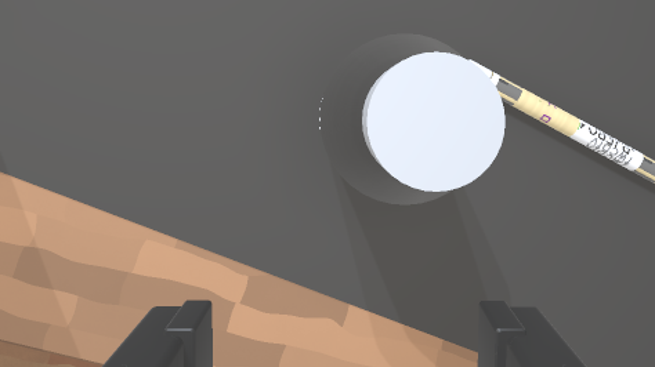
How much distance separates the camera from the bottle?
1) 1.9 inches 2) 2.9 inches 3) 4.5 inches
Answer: 3
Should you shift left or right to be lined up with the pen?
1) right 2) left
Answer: 1
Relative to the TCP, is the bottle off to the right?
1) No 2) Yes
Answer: 2
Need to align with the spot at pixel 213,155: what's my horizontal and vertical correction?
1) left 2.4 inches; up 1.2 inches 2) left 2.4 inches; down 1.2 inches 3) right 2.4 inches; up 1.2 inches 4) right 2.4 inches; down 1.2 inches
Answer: 1
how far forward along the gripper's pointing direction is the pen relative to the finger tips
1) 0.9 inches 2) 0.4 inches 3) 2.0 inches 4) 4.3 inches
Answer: 4
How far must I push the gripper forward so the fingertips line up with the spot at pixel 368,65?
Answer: 0.3 inches
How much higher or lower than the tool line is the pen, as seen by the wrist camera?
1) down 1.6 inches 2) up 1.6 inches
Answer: 2
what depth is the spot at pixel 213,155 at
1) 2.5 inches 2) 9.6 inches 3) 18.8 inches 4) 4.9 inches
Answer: 2
